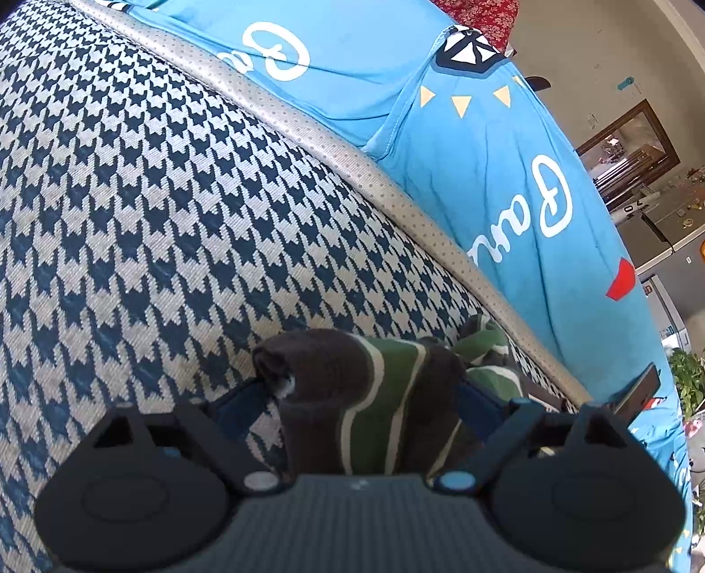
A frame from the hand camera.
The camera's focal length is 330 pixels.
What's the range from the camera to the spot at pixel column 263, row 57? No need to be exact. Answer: 246 millimetres
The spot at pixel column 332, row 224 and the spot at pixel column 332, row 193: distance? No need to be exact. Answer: 35 millimetres
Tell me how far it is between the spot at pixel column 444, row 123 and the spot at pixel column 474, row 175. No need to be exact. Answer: 57 millimetres
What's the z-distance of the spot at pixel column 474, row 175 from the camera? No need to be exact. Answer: 285 millimetres
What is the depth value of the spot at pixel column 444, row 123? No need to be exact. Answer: 263 millimetres
